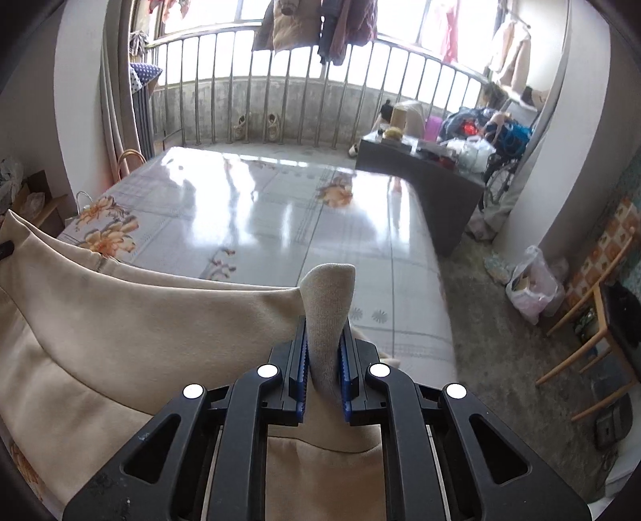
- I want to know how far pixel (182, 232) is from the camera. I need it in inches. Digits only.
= 10.9
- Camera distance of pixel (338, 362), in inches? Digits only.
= 3.6
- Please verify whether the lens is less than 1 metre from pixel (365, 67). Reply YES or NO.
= NO
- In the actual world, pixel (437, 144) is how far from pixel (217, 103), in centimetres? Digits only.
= 176.6
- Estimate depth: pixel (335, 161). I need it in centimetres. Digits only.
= 172.2
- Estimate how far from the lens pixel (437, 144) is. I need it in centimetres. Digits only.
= 90.7
